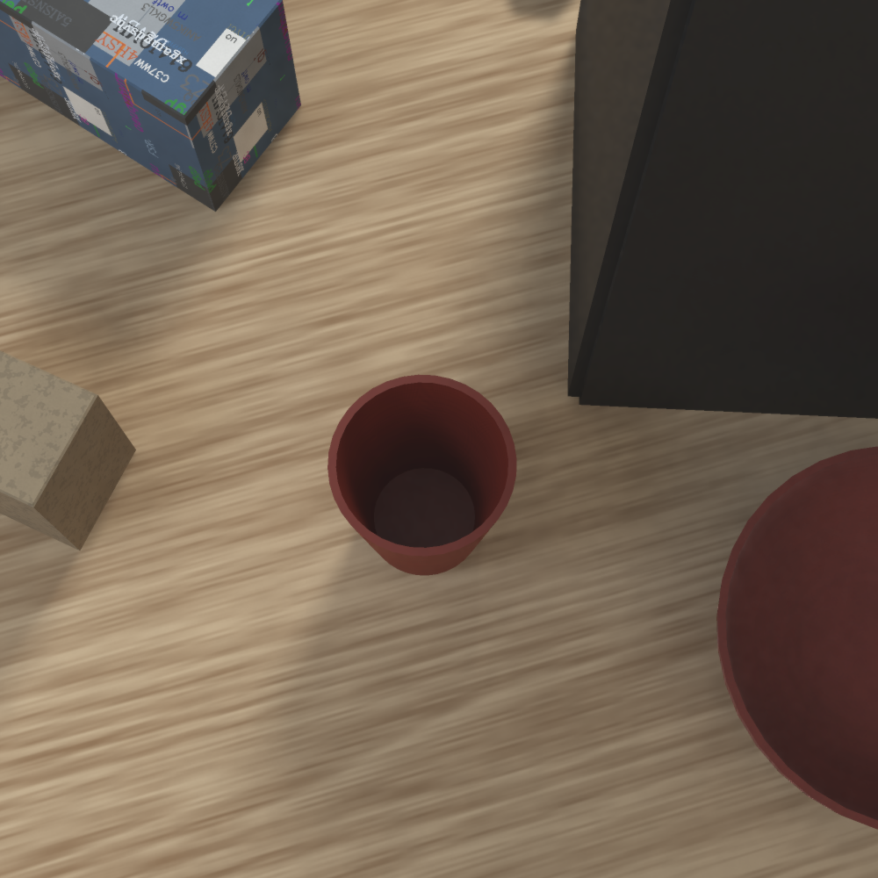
From the lens, the point at x=863, y=628 is about 56 centimetres away.
The camera is separated from the point at x=17, y=834 by 54 centimetres.
The distance between the lens and the cup at x=422, y=471 is 58 centimetres.
